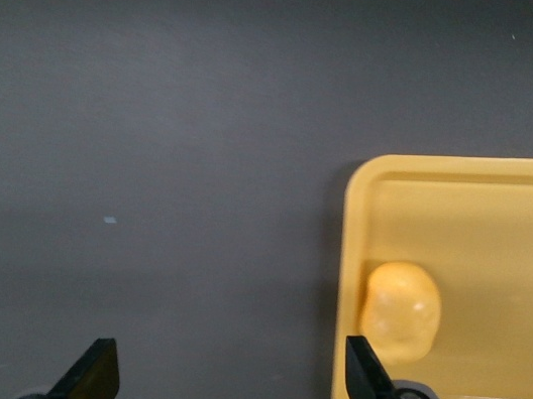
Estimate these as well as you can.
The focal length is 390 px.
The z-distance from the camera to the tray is 35.3 cm.
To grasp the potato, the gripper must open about 6.4 cm.
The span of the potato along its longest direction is 9.0 cm.
